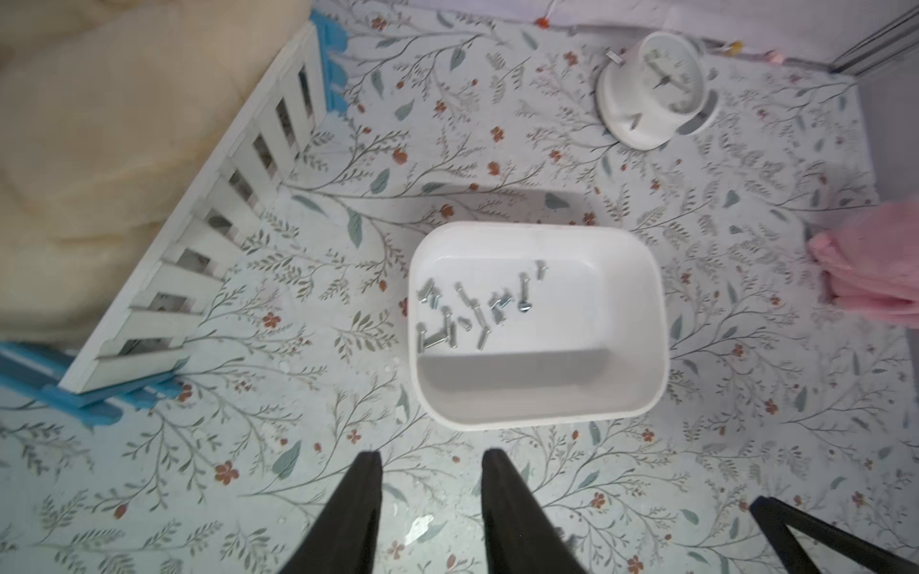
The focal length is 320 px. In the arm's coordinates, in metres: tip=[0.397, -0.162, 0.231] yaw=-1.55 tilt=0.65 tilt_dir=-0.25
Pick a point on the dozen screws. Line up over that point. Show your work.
Dozen screws: pixel (472, 313)
Where the gripper would land: (393, 378)
Offset right in the image ≈ 0.080 m
Offset up in the image ≈ 0.059 m
Image right, in the arm's axes = (cos(yaw), sin(yaw)) = (cos(-1.55), sin(-1.55)) = (0.021, -1.000)
Image up, in the arm's axes = (-sin(yaw), cos(yaw)) = (1.000, 0.021)
Move = offset right * image right + offset up * image up = 0.080 * (0.021, -1.000) + 0.059 * (1.000, 0.021) = (0.061, -0.079) m
New position = tip + move = (0.397, -0.162) + (0.061, -0.079) = (0.458, -0.241) m
Distance to move = sqrt(0.061^2 + (-0.079)^2) = 0.100 m
Lined up before moving (within 0.02 m)? 0.100 >= 0.02, so no
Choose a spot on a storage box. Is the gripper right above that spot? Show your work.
Storage box: pixel (537, 413)
Where the gripper would land: (393, 378)
Offset right in the image ≈ 0.123 m
Offset up in the image ≈ -0.026 m
Image right, in the arm's axes = (cos(yaw), sin(yaw)) = (cos(-1.55), sin(-1.55)) = (0.021, -1.000)
Image up, in the arm's axes = (-sin(yaw), cos(yaw)) = (1.000, 0.021)
Move = offset right * image right + offset up * image up = 0.123 * (0.021, -1.000) + (-0.026) * (1.000, 0.021) = (-0.023, -0.124) m
New position = tip + move = (0.397, -0.162) + (-0.023, -0.124) = (0.374, -0.286) m
Distance to move = sqrt((-0.023)^2 + (-0.124)^2) = 0.126 m
Lined up (within 0.02 m)? 0.126 >= 0.02, so no
